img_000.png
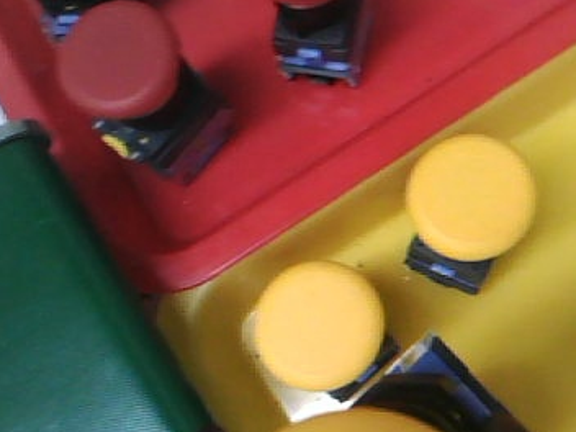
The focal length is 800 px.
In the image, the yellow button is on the right.
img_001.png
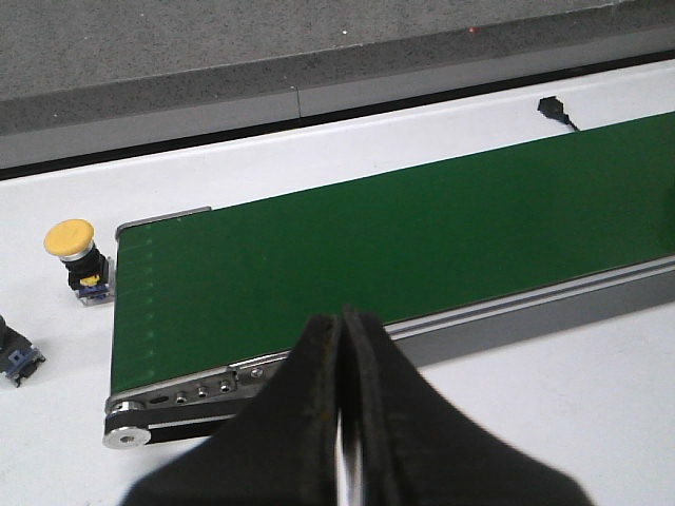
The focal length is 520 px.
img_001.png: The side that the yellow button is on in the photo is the left.
